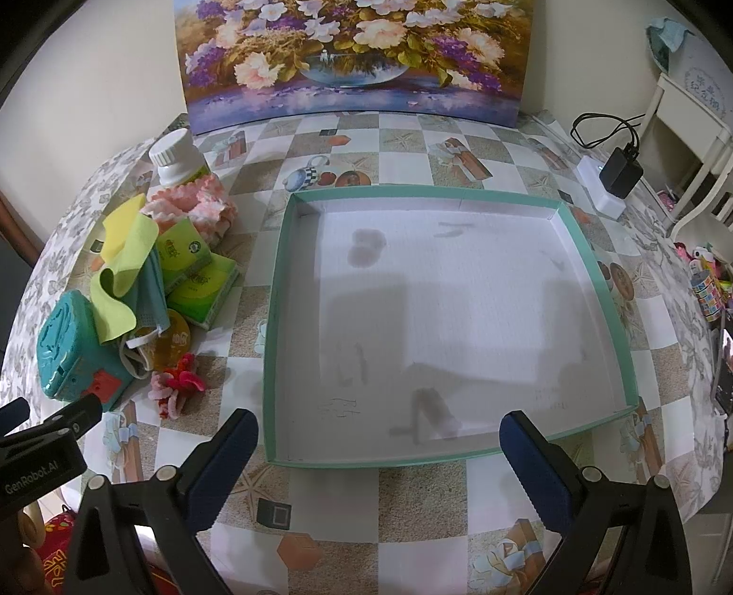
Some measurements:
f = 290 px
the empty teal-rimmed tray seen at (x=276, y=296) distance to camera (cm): 21
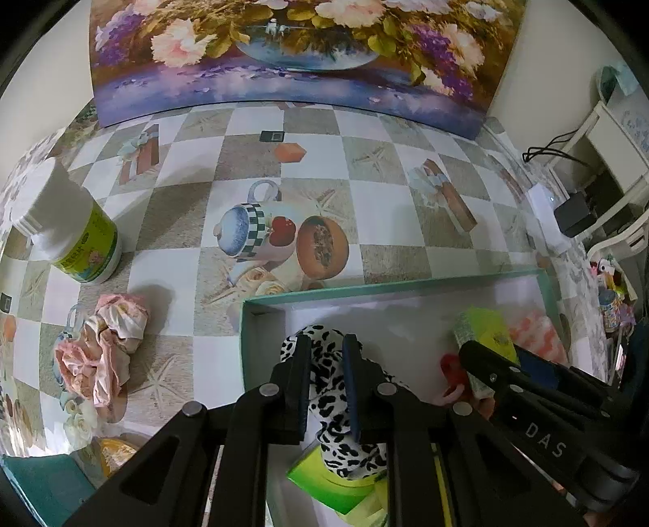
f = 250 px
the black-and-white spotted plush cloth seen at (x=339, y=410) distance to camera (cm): 10
